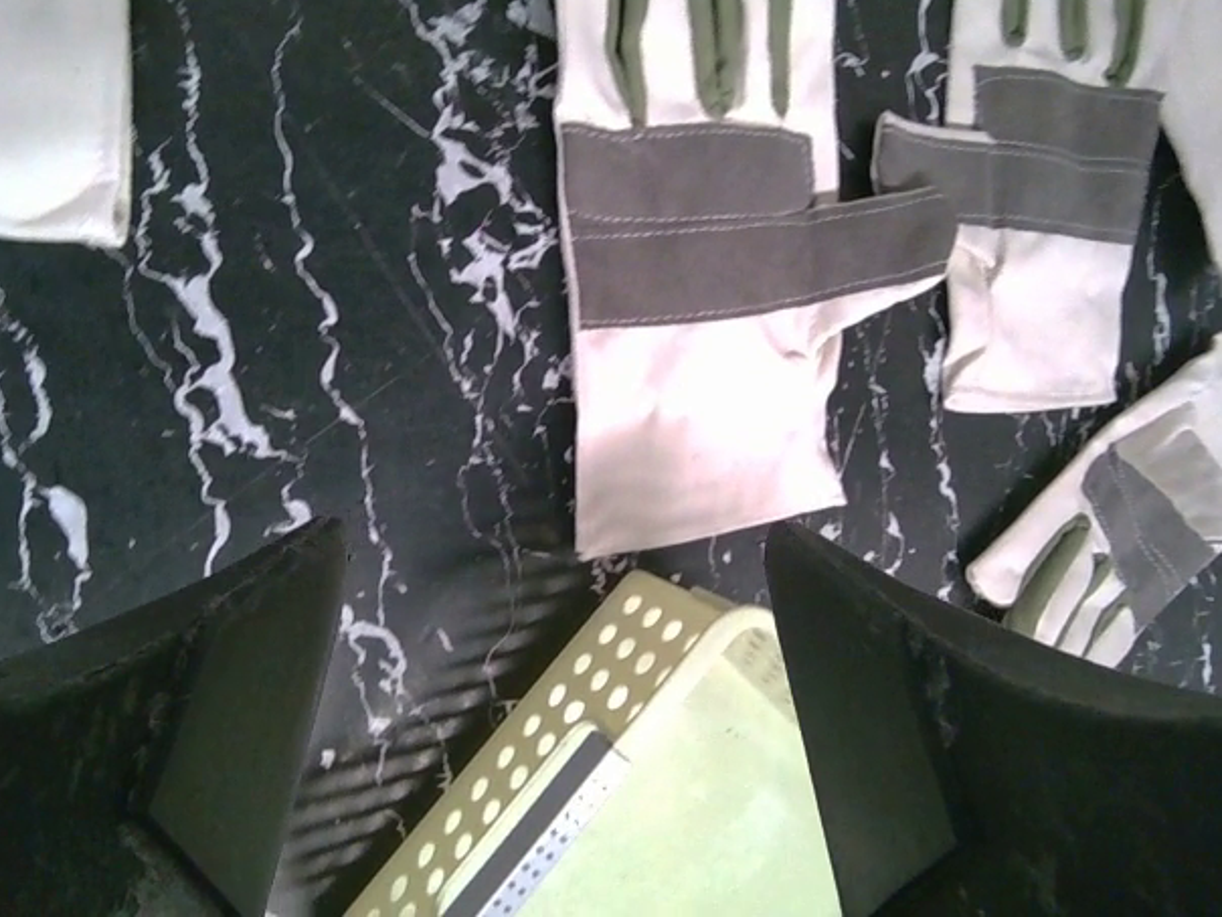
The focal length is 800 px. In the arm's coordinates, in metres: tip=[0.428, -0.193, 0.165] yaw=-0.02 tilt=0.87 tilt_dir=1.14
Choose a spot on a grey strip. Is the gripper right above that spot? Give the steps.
Grey strip: at (688, 169)
Going straight down, the gripper lands at: (379, 455)
Gap right in the image ≈ 0.117 m
Gap up in the image ≈ 0.107 m
Image right, in the arm's axes = (cos(yaw), sin(yaw)) = (cos(-0.02), sin(-0.02)) = (1.000, -0.020)
Image up, in the arm's axes = (-sin(yaw), cos(yaw)) = (0.020, 1.000)
Move = gap right × image right + gap up × image up = 0.117 × (1.000, -0.020) + 0.107 × (0.020, 1.000) = (0.119, 0.105) m
Target = tip + move = (0.428, -0.193) + (0.119, 0.105) = (0.547, -0.088) m
Distance to move = √(0.119² + 0.105²) = 0.159 m
Lined up (within 0.02 m)? 0.159 ≥ 0.02, so no
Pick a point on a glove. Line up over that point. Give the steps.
Glove: at (717, 270)
Going straight down, the gripper lands at: (379, 455)
Gap right in the image ≈ 0.129 m
Gap up in the image ≈ 0.070 m
Image right, in the arm's axes = (cos(yaw), sin(yaw)) = (cos(-0.02), sin(-0.02)) = (1.000, -0.020)
Image up, in the arm's axes = (-sin(yaw), cos(yaw)) = (0.020, 1.000)
Move = gap right × image right + gap up × image up = 0.129 × (1.000, -0.020) + 0.070 × (0.020, 1.000) = (0.130, 0.067) m
Target = tip + move = (0.428, -0.193) + (0.130, 0.067) = (0.558, -0.126) m
Distance to move = √(0.130² + 0.067²) = 0.146 m
Lined up already (within 0.02 m)? 0.146 ≥ 0.02, so no
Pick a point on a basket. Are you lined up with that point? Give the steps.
Basket: at (703, 824)
Going straight down, the gripper lands at: (379, 455)
Gap right in the image ≈ 0.144 m
Gap up in the image ≈ -0.176 m
Image right, in the arm's axes = (cos(yaw), sin(yaw)) = (cos(-0.02), sin(-0.02)) = (1.000, -0.020)
Image up, in the arm's axes = (-sin(yaw), cos(yaw)) = (0.020, 1.000)
Move = gap right × image right + gap up × image up = 0.144 × (1.000, -0.020) + (-0.176) × (0.020, 1.000) = (0.140, -0.179) m
Target = tip + move = (0.428, -0.193) + (0.140, -0.179) = (0.568, -0.372) m
Distance to move = √(0.140² + (-0.179)²) = 0.227 m
Lined up (within 0.02 m)? 0.227 ≥ 0.02, so no
